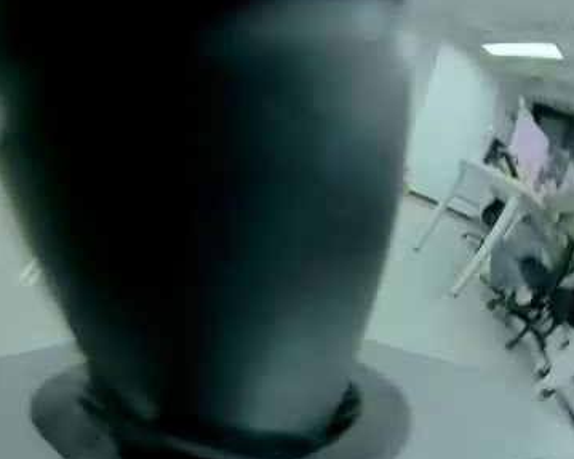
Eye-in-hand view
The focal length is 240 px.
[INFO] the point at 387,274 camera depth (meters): 1.5
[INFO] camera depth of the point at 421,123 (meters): 3.5
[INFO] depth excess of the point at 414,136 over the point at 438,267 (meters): 1.7
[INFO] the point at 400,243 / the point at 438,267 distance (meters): 0.3
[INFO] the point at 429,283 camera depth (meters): 1.6
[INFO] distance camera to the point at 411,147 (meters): 3.7
